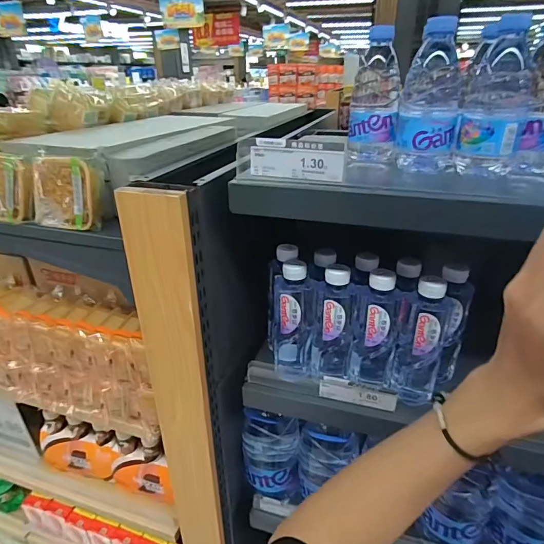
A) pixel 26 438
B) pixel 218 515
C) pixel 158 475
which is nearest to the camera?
pixel 218 515

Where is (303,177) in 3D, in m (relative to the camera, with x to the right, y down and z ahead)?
(0.034, -0.102, 0.421)

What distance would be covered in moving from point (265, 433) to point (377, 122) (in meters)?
0.511

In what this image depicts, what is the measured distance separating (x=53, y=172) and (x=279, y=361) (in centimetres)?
40.6

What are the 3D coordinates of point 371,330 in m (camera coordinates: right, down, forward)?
(0.129, 0.075, 0.503)

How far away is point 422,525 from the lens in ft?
2.107

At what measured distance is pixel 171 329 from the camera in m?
0.490

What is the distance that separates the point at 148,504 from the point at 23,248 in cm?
56.3

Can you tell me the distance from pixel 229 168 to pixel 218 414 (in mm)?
367

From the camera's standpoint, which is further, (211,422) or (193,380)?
(211,422)

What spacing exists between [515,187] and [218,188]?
0.356 metres

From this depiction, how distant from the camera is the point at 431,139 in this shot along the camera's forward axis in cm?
44.9

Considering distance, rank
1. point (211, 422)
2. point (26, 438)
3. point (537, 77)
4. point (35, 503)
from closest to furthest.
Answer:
point (537, 77)
point (211, 422)
point (26, 438)
point (35, 503)

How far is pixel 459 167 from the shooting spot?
1.544ft

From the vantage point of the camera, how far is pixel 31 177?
20.45 inches

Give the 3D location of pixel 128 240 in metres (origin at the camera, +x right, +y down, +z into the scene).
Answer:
(-0.166, -0.036, 0.449)

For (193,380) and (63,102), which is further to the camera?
(63,102)

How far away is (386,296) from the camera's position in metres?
0.504

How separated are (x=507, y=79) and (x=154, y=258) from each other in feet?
1.426

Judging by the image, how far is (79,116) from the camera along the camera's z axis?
681 mm

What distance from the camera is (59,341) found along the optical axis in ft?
1.915

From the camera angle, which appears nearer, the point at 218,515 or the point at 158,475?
the point at 218,515

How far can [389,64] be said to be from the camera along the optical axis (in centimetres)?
49.0
